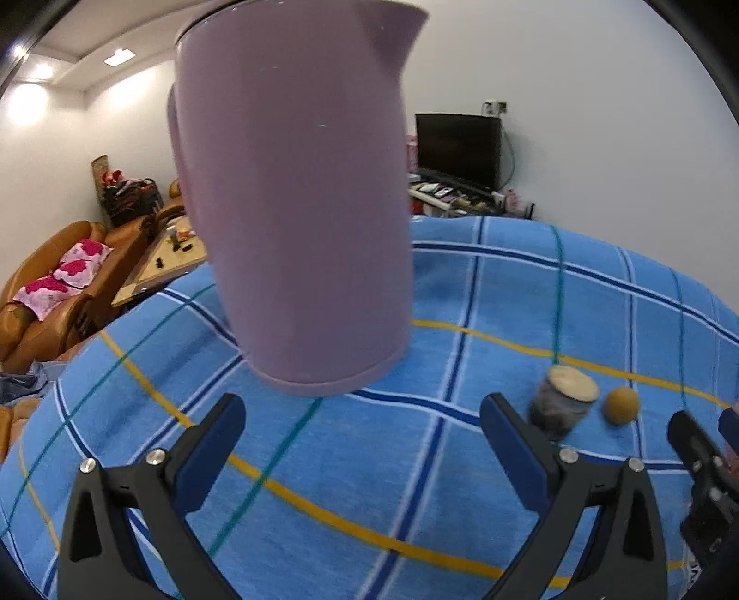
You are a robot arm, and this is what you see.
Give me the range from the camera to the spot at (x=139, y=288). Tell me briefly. Looks like 1.057 m.
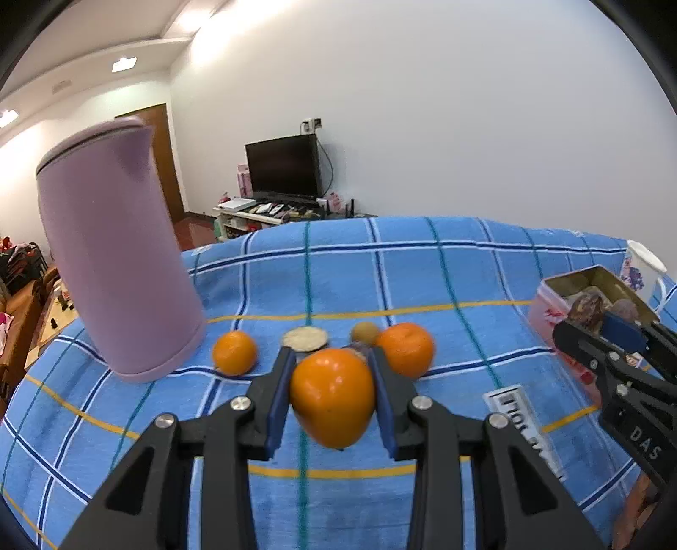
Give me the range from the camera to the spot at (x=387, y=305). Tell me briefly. Looks like 0.266 m.
